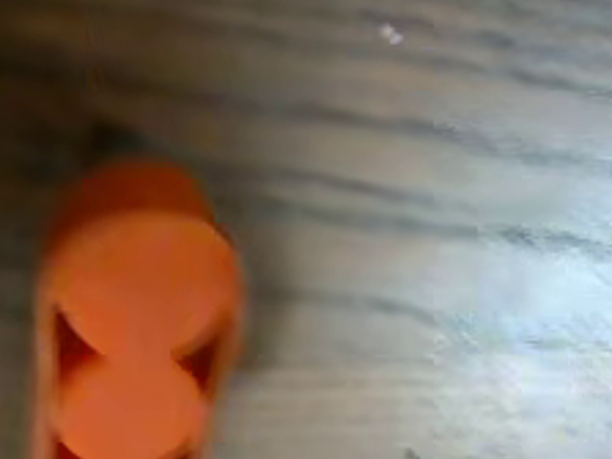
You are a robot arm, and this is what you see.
**In the actual world, the point at (212, 119) is how far from the point at (97, 155)? (in centimetres) Answer in JSON.**
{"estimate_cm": 1}

**From where this photo was taken, how far away is the point at (97, 155)? (in centimetres) Answer in JSON.**
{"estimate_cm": 8}

**I want to know how far the point at (520, 92) is from the camera. (in centimetres) Answer in JSON.**
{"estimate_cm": 10}

**Checking: how far is the point at (424, 20) from my camera right now? (in centimetres) Answer in JSON.**
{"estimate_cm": 9}

**What's the 3D distance the point at (124, 83) to the point at (594, 4)? (in centimetres) Answer in JSON.**
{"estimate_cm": 5}

